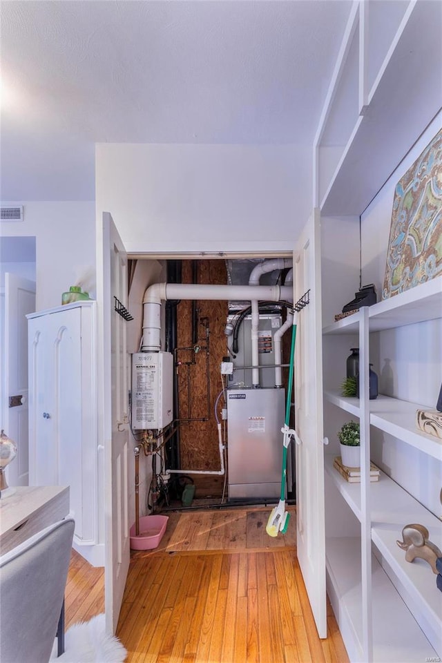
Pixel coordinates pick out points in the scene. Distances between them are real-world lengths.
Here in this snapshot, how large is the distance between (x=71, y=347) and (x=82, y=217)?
122cm

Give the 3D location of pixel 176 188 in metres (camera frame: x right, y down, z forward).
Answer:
(-0.30, -0.95, 1.94)

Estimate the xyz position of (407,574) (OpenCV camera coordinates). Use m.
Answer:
(0.56, 0.73, 0.87)

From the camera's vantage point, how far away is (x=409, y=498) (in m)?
1.28

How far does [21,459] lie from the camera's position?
266 cm

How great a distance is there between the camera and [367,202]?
1737 millimetres

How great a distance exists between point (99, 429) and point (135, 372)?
20.7 inches

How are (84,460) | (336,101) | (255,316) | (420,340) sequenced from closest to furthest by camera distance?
(420,340) → (336,101) → (84,460) → (255,316)

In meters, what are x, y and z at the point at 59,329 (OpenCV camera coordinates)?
(-1.16, -0.02, 2.11)

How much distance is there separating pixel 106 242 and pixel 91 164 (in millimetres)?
1095

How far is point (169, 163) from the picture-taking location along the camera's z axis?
1.94 m

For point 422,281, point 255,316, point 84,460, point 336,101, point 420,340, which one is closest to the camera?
point 422,281

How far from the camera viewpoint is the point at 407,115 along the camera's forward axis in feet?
3.85

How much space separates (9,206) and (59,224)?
0.44m

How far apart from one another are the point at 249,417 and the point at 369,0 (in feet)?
9.14

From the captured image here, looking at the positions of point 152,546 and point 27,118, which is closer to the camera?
point 27,118

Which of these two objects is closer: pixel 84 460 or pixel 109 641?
pixel 109 641

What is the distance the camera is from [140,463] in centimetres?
252

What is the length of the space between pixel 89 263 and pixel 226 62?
1758 millimetres

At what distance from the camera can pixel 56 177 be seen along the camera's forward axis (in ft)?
7.34

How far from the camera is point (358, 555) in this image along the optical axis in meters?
1.68

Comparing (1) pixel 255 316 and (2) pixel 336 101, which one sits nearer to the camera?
(2) pixel 336 101

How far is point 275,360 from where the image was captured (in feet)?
10.0
